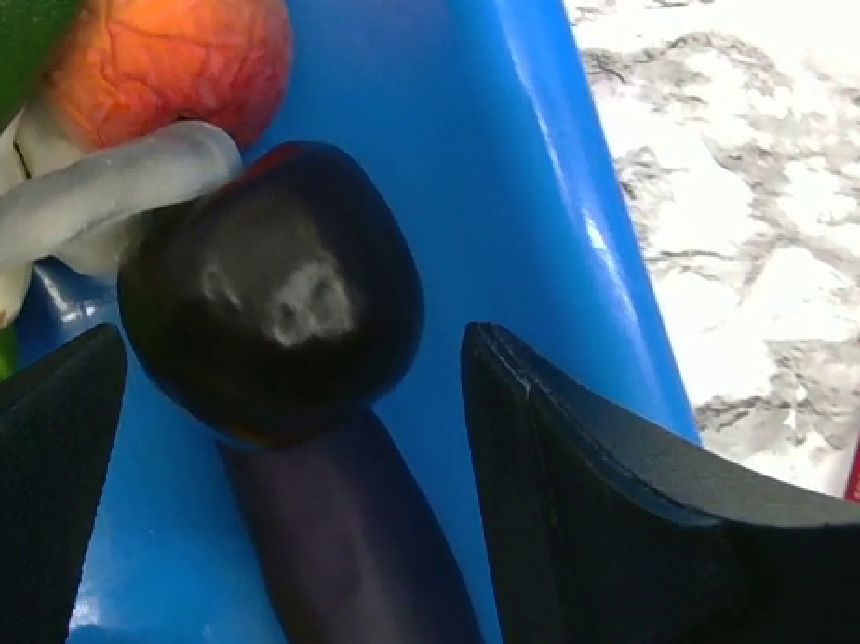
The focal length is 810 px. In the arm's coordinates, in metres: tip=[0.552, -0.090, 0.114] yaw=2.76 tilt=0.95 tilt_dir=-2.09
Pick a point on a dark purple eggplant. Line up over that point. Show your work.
Dark purple eggplant: at (272, 285)
Spot straight below the gripper: (291, 340)
Offset right in the image ≈ -0.004 m
Offset up in the image ≈ 0.010 m
Image right, in the arm's axes = (cos(yaw), sin(yaw)) = (cos(2.76), sin(2.76)) = (-0.928, 0.372)
Image up, in the arm's axes = (-sin(yaw), cos(yaw)) = (-0.372, -0.928)
Move = offset right × image right + offset up × image up = -0.004 × (-0.928, 0.372) + 0.010 × (-0.372, -0.928) = (0.000, -0.011) m
Goal = tip + move = (0.552, -0.090) + (0.000, -0.011) = (0.552, -0.101) m
Length of the move = √(0.000² + (-0.011)²) = 0.011 m
Lined up already (within 0.02 m)? 0.011 < 0.02, so yes
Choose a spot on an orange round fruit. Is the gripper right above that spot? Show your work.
Orange round fruit: at (174, 53)
Spot straight below the gripper: (291, 340)
Offset right in the image ≈ -0.022 m
Offset up in the image ≈ 0.060 m
Image right, in the arm's axes = (cos(yaw), sin(yaw)) = (cos(2.76), sin(2.76)) = (-0.928, 0.372)
Image up, in the arm's axes = (-sin(yaw), cos(yaw)) = (-0.372, -0.928)
Move = offset right × image right + offset up × image up = -0.022 × (-0.928, 0.372) + 0.060 × (-0.372, -0.928) = (-0.002, -0.064) m
Goal = tip + move = (0.552, -0.090) + (-0.002, -0.064) = (0.550, -0.154) m
Length of the move = √((-0.002)² + (-0.064)²) = 0.064 m
Lined up (within 0.02 m)? 0.064 ≥ 0.02, so no
